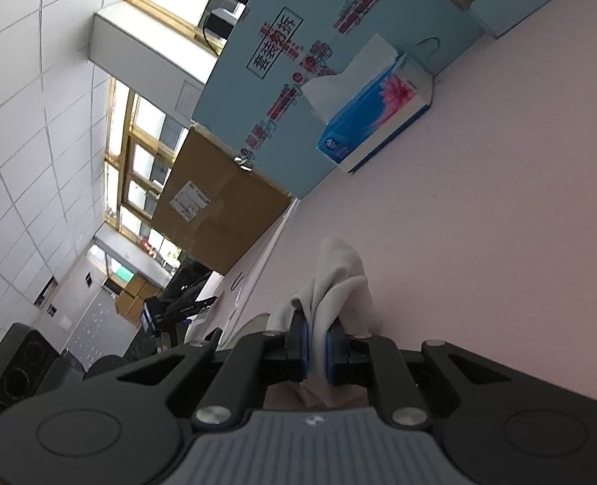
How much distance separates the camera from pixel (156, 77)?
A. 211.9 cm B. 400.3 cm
A. 211.9 cm

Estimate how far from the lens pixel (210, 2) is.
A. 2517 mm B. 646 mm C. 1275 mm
A. 2517 mm

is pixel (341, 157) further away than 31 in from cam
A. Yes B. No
B. No

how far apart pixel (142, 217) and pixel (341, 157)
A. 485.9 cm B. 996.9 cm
A. 485.9 cm

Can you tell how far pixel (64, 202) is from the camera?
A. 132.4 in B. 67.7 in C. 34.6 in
A. 132.4 in

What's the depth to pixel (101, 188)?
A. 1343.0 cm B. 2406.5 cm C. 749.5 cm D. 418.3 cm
D. 418.3 cm

